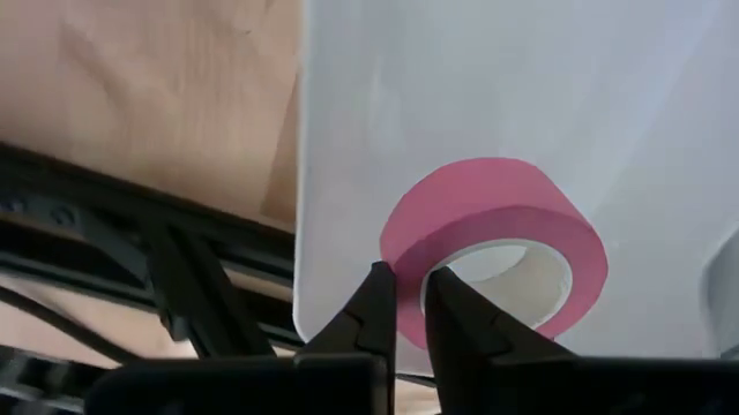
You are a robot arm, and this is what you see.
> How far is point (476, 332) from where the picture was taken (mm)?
66 millimeters
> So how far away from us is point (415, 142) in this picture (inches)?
6.8 inches
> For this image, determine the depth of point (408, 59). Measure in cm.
15.0 centimeters
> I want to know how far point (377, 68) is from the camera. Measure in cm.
15.3 centimeters
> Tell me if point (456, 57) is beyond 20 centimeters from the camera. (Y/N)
N
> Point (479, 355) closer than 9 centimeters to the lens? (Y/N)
Y
